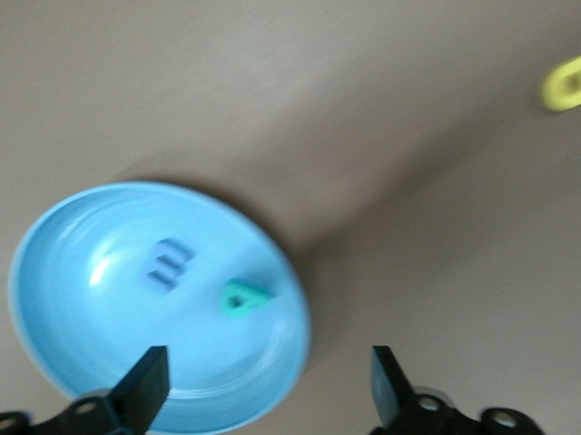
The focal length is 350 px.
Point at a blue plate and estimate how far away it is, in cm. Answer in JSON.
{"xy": [73, 309], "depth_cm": 25.2}
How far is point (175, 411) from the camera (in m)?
0.269
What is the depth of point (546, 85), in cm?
18.9
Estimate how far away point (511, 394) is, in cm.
26.2
